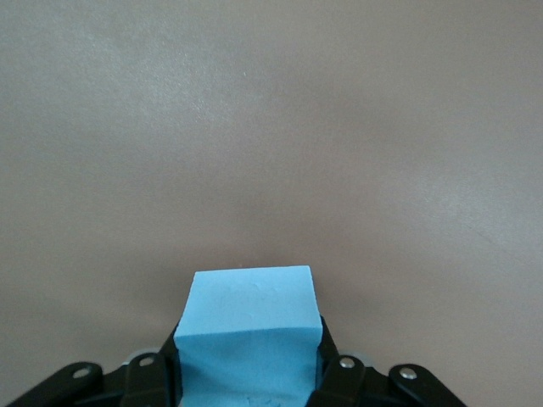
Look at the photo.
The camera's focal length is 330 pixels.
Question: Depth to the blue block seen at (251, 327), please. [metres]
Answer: The camera is separated from the blue block seen at (251, 327) by 0.126 metres.

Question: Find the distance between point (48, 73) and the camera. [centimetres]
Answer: From the lens, point (48, 73) is about 18.4 centimetres away.

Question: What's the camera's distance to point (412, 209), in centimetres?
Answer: The distance between the lens and point (412, 209) is 22.2 centimetres.

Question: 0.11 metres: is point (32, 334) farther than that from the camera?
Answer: yep

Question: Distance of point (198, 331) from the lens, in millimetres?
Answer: The camera sees point (198, 331) at a depth of 123 millimetres.

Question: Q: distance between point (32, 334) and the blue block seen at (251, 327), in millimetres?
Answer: A straight line from point (32, 334) to the blue block seen at (251, 327) would be 154 millimetres long.

